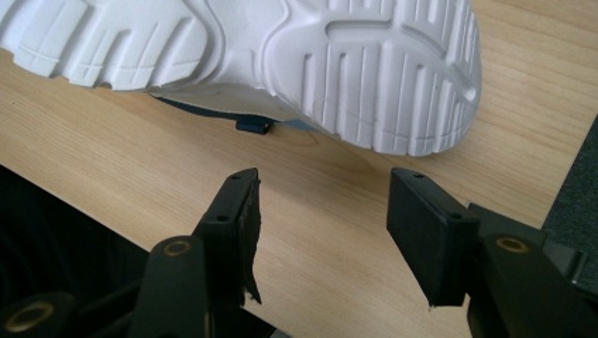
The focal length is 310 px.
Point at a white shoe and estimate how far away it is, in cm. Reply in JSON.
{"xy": [357, 66], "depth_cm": 13.0}
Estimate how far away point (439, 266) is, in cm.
7.4
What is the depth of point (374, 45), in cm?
13.2
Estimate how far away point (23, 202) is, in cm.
25.8
